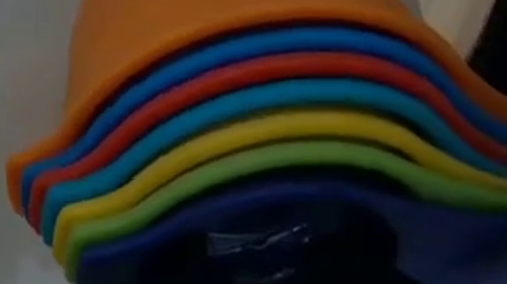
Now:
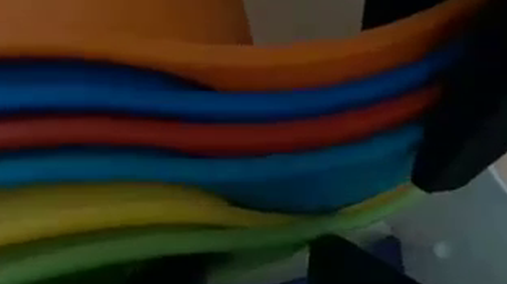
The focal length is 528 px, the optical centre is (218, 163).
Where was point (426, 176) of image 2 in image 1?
moved
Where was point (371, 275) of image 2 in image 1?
on the gripper
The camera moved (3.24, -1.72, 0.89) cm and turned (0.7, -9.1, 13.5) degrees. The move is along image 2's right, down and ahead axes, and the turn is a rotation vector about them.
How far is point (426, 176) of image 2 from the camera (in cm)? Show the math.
In image 1: it moved, so can't triangulate
Estimated depth: about 8.6 cm
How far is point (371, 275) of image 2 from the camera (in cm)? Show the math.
In image 1: it moves with the camera, so can't triangulate
Estimated depth: about 8.2 cm
